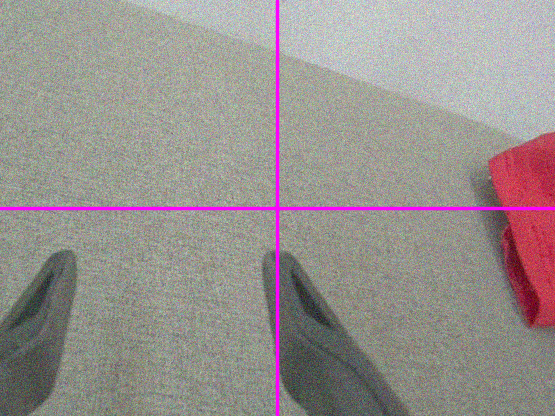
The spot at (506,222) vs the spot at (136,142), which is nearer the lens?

the spot at (136,142)

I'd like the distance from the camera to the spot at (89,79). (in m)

0.256 m

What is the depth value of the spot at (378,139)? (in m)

0.371 m

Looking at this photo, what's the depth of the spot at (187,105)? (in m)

0.282 m

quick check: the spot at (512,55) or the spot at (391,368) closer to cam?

the spot at (391,368)

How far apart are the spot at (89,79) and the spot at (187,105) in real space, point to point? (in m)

0.060 m

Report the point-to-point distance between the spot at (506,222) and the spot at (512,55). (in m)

0.423 m

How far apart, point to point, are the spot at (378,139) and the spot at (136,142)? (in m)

0.197 m

